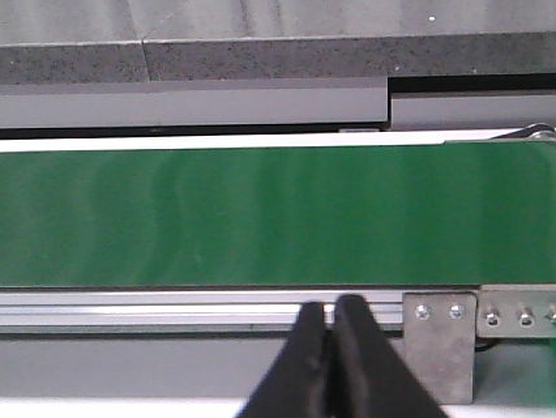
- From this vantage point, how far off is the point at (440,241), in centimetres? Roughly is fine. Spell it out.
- thirty-two centimetres
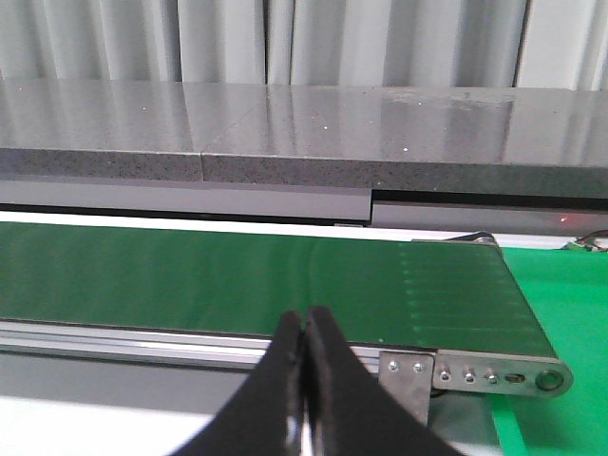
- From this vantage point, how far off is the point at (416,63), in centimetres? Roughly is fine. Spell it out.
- one hundred seventeen centimetres
